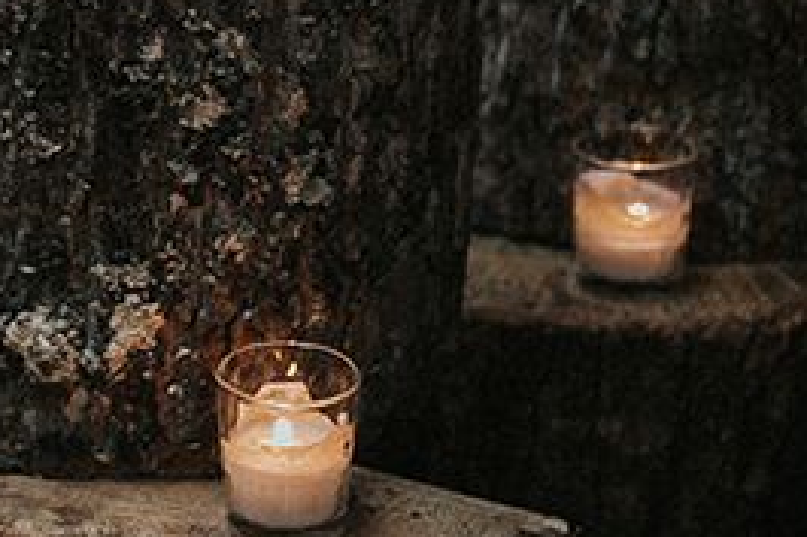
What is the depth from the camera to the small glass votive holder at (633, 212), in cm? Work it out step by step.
Edge pixels: (634, 151), (634, 290)
True size parallel to the image plane ~ 13.5 cm
Apparent size = 290 - 151 = 139 px
Focal length ~ 3160 px
Depth = focal length * true size / apparent size = 3160 * 13.5 / 139 = 306.9 cm
